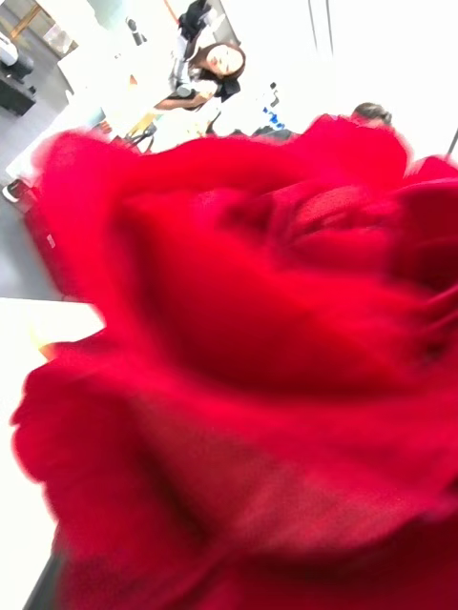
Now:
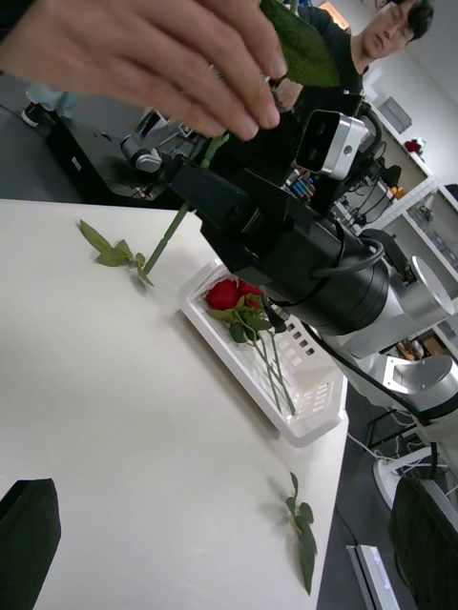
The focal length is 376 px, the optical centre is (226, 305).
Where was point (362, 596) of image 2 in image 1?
out of view
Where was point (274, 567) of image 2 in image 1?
out of view
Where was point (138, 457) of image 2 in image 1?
out of view
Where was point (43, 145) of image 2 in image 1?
[20, 220]
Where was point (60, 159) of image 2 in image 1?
[35, 236]
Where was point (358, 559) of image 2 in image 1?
out of view
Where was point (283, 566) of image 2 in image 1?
out of view
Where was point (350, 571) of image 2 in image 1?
out of view
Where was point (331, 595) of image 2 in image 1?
out of view
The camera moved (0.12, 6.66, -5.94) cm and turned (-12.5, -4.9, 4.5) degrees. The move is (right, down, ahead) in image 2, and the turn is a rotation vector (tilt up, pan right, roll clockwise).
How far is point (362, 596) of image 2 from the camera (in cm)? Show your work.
Match in image 1: out of view, so can't triangulate
Depth ~ 179.4 cm
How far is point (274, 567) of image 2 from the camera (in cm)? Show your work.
Match in image 1: out of view, so can't triangulate
Depth ~ 49.6 cm
